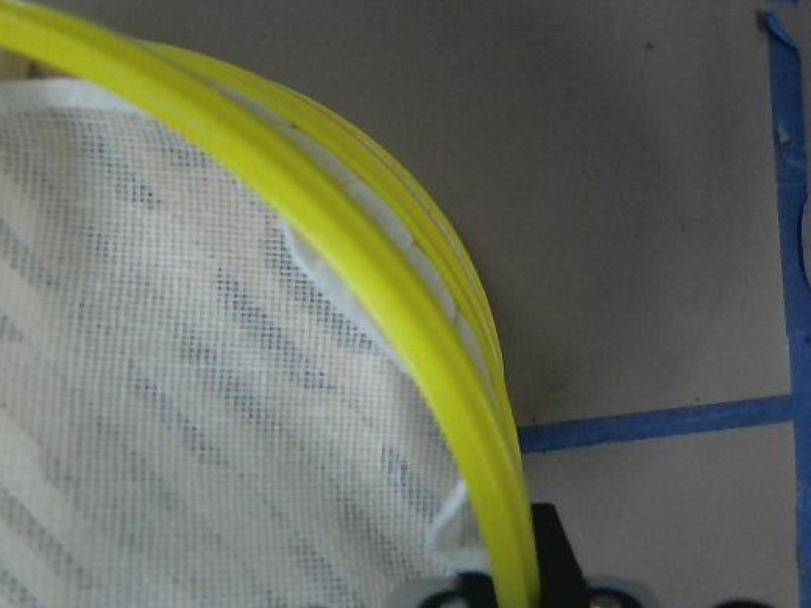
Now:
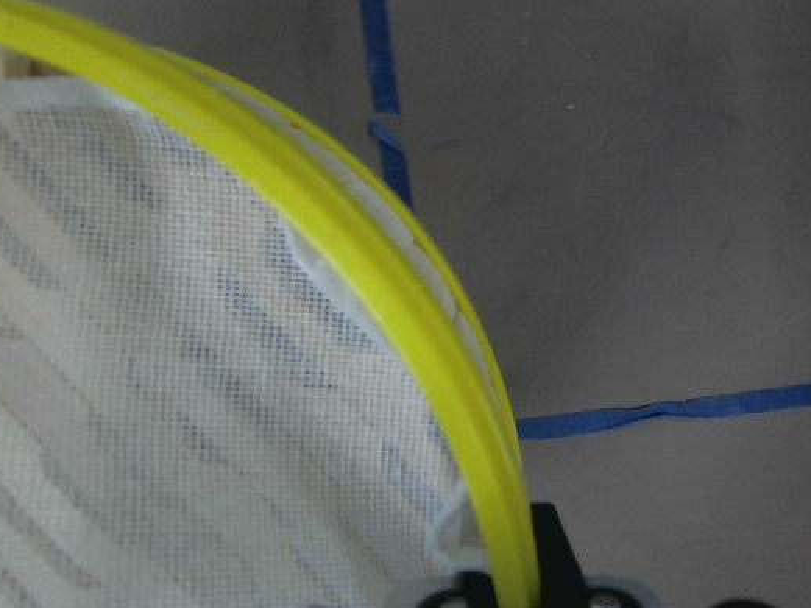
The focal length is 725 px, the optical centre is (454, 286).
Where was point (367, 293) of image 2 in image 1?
moved
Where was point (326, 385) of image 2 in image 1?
moved
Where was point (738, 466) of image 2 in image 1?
out of view
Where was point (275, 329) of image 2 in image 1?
moved
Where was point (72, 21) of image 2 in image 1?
moved
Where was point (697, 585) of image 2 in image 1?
out of view
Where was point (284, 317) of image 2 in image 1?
moved
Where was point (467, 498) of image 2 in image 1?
moved
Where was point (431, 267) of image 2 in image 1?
moved
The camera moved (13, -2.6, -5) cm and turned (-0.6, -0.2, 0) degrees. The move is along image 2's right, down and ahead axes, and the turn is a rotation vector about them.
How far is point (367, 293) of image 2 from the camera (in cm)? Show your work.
Match in image 1: it moved, so can't triangulate
Depth ≈ 11.2 cm
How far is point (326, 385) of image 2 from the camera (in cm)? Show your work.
Match in image 1: it moved, so can't triangulate
Depth ≈ 14.7 cm
